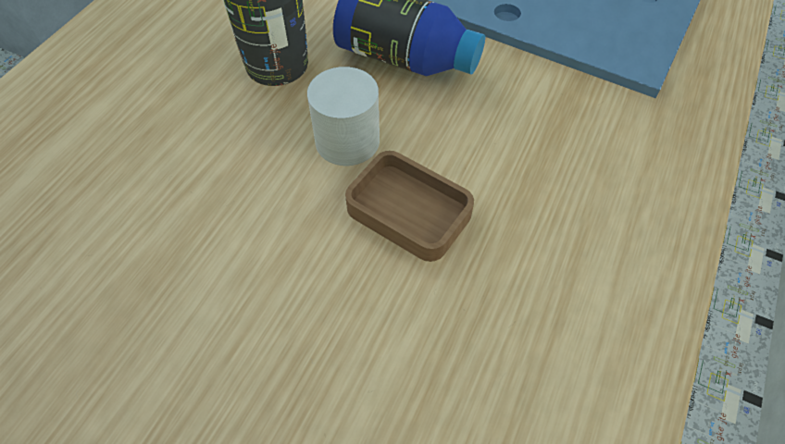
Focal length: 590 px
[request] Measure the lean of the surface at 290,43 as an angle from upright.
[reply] 2°
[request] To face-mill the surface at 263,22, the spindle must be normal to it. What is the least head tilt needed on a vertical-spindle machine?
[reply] 89°
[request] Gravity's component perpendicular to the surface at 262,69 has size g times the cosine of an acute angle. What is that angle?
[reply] 86°
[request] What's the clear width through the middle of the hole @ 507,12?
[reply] 2.3 centimetres
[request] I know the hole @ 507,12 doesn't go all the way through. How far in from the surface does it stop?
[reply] 0.8 centimetres
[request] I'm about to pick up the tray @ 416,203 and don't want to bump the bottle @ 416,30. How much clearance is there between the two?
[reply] 7.8 centimetres
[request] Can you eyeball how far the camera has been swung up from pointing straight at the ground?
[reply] 33°
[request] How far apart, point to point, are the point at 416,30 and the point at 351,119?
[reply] 9.7 centimetres
